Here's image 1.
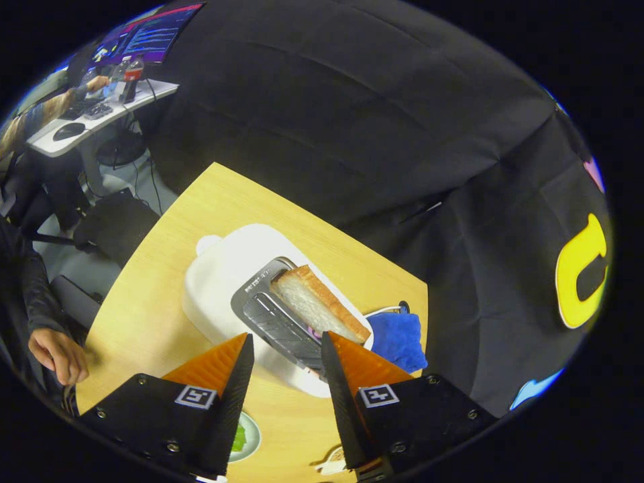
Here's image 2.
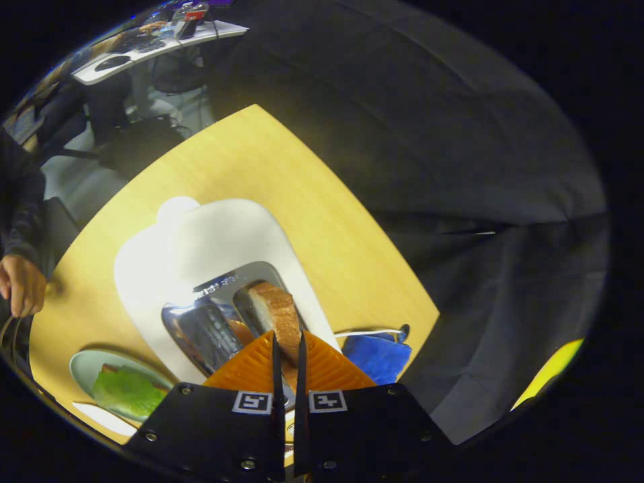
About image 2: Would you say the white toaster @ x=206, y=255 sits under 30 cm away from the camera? Yep
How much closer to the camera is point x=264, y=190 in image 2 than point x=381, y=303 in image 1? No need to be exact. 16 cm
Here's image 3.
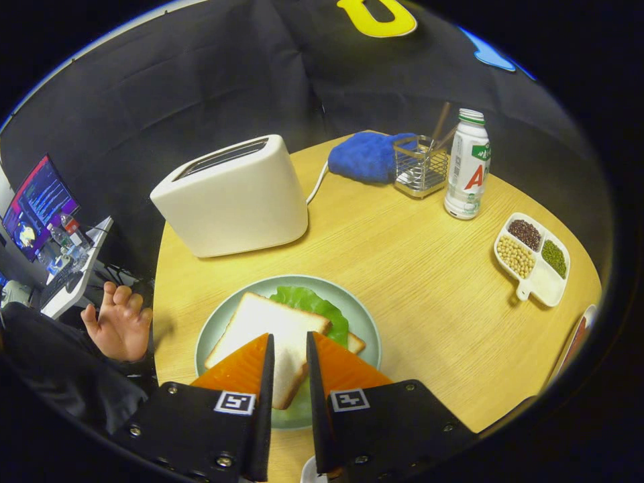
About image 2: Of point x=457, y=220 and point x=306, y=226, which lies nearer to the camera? Point x=306, y=226
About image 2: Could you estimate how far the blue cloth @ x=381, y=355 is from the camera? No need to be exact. About 35 cm
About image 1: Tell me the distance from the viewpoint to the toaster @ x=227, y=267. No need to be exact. About 19 cm
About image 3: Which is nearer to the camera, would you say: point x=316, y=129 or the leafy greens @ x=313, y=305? The leafy greens @ x=313, y=305
